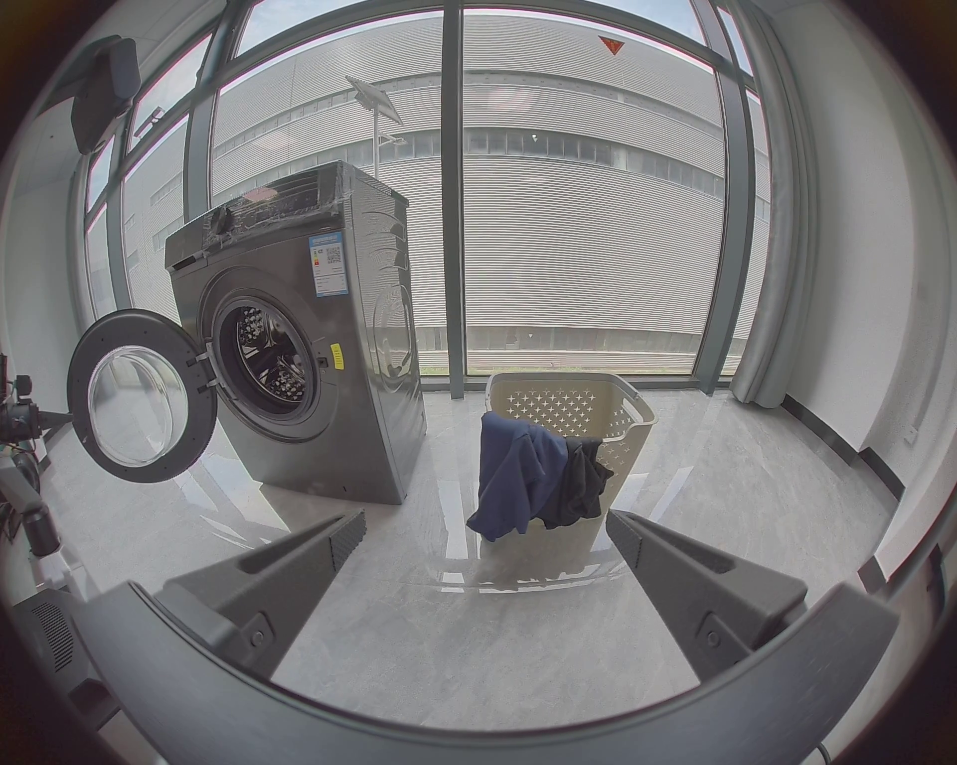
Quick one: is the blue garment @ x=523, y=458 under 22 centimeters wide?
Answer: Yep.
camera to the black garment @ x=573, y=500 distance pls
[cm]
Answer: 47.4 centimeters.
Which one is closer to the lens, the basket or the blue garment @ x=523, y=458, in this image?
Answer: The blue garment.
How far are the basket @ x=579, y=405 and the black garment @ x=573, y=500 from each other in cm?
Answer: 32.5 centimeters.
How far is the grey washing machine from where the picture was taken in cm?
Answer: 40.4 centimeters.
